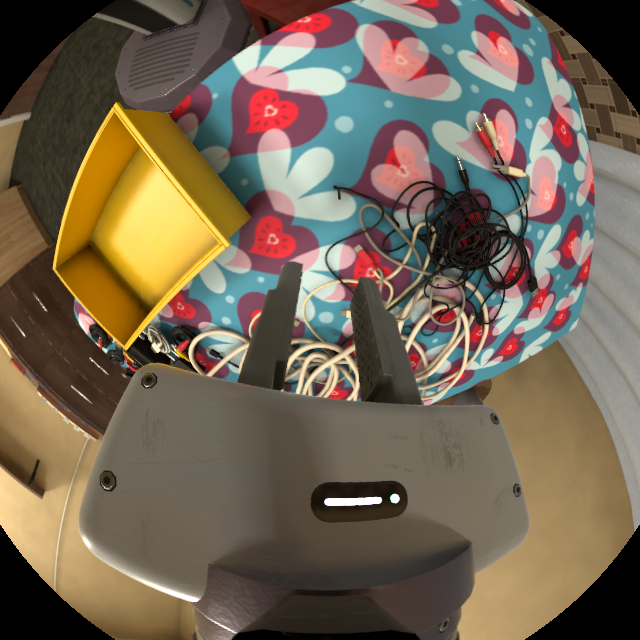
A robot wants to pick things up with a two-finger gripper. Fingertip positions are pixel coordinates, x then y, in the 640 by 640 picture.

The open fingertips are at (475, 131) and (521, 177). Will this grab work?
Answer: No

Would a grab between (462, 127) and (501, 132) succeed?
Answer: Yes

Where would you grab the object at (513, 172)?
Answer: [[498, 189], [500, 121]]

